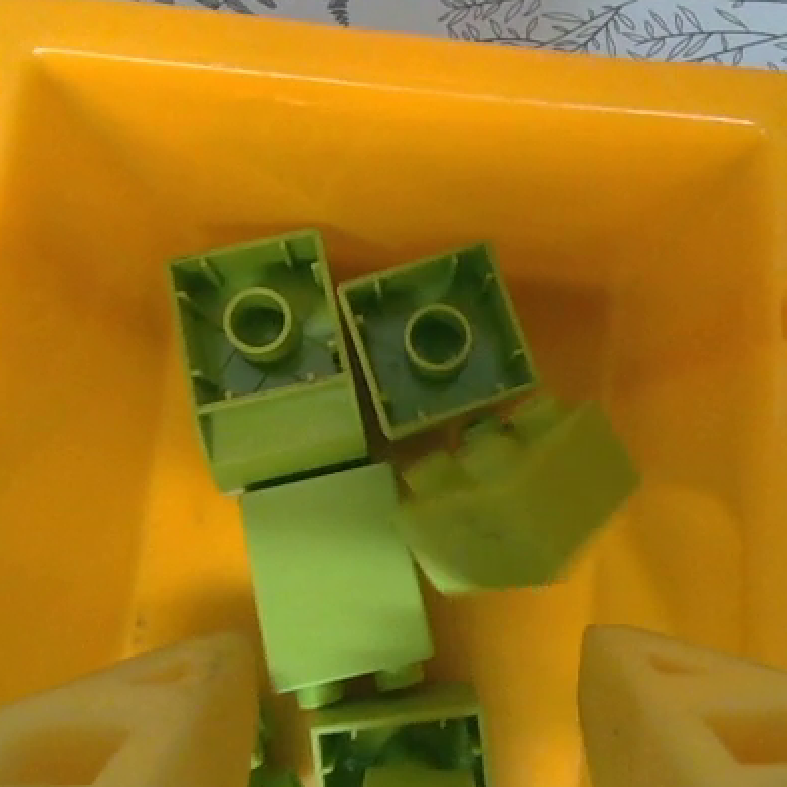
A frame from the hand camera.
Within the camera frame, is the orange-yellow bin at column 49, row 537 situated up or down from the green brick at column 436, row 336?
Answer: down
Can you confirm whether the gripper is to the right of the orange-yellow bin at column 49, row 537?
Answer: Yes
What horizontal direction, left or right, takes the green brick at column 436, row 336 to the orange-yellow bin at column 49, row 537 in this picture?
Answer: left
